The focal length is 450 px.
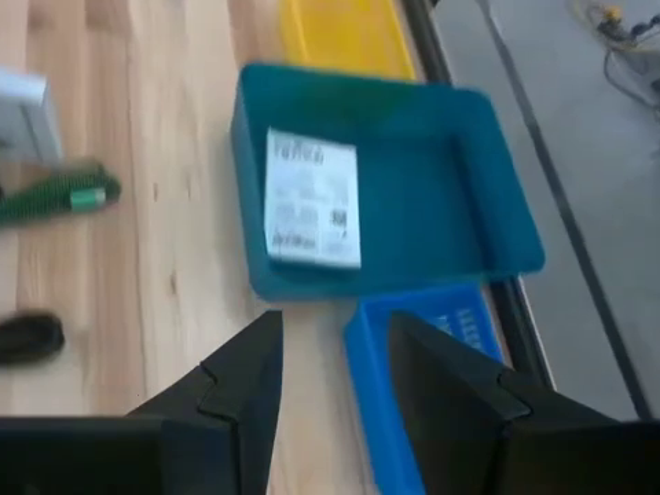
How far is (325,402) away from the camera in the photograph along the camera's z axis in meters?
0.341

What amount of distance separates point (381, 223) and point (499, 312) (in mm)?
142

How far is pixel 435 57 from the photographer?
529 mm

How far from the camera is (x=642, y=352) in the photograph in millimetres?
1847

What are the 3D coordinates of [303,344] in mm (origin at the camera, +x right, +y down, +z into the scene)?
(-22, 77, 351)

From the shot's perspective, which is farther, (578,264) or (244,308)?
(578,264)

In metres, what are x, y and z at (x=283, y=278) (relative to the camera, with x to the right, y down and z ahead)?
(-0.038, 0.025, 0.357)

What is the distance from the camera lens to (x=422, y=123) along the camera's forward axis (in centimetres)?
46.9

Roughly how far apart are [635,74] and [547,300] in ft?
5.988

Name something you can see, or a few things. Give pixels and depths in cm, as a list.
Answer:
- teal bin [457, 164]: 48.5 cm

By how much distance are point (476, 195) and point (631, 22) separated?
3.239 meters

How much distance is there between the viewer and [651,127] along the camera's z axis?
8.410ft

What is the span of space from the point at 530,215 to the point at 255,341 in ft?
1.252

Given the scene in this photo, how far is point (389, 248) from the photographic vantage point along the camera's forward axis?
41.8 centimetres

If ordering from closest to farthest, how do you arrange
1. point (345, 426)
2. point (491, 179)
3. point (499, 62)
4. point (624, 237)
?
point (345, 426)
point (491, 179)
point (624, 237)
point (499, 62)

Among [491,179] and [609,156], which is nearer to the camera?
[491,179]

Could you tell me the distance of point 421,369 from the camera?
85mm

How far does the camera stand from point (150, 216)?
336mm
